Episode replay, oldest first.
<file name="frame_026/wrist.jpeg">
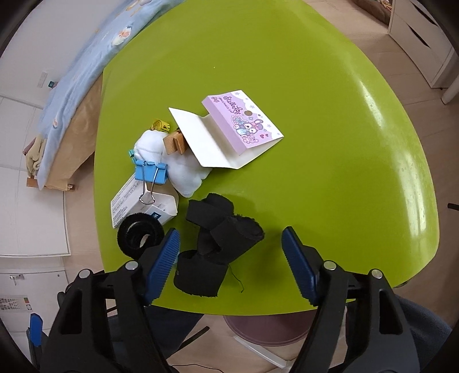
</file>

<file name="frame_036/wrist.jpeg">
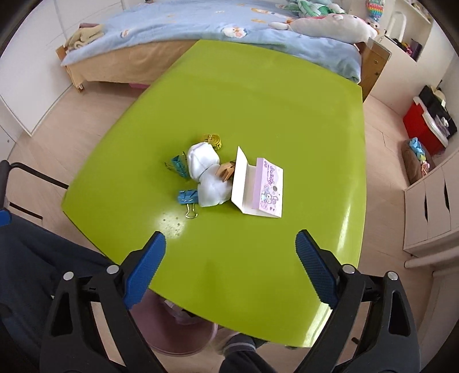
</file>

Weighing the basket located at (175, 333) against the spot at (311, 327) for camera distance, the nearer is the spot at (311, 327).
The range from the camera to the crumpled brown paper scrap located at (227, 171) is 167mm.
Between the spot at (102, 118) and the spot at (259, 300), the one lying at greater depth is the spot at (102, 118).
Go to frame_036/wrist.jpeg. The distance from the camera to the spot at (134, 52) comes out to 528mm.
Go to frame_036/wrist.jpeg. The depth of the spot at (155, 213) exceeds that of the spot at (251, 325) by 51mm.
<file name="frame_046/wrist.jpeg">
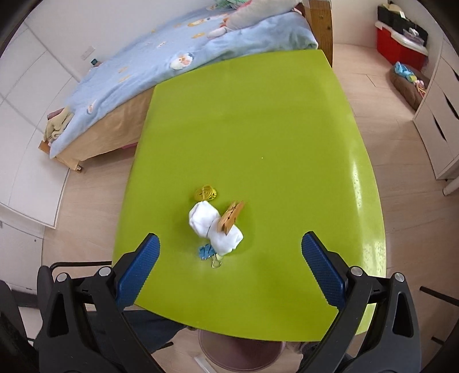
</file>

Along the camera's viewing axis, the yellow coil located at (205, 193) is 243mm out.
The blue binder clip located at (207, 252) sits 214mm from the camera.
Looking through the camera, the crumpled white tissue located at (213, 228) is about 194mm away.
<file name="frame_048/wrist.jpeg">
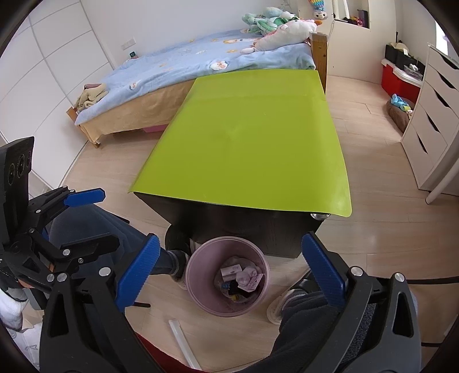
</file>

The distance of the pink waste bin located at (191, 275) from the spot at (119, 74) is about 1807mm.
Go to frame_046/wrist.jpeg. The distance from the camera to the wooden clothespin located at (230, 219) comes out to 190mm.
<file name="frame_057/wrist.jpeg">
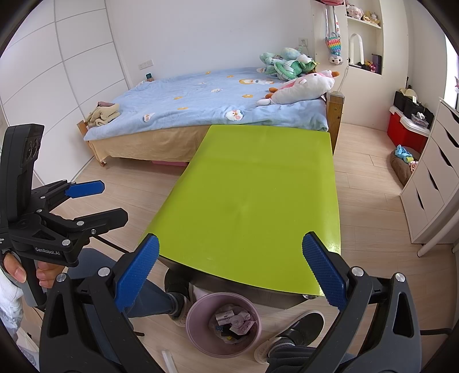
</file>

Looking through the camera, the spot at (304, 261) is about 307mm away.
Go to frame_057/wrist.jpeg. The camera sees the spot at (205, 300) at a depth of 440mm.
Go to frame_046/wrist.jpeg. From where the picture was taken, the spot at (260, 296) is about 180mm away.
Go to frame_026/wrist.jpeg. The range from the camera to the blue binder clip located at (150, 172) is 124mm.
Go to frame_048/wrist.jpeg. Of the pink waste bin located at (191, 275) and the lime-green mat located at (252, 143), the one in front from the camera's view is the lime-green mat.
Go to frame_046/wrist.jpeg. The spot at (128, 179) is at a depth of 341mm.
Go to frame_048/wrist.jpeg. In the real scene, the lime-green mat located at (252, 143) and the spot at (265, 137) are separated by 33mm, point to point.
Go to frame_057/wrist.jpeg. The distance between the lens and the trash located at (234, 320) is 482mm.
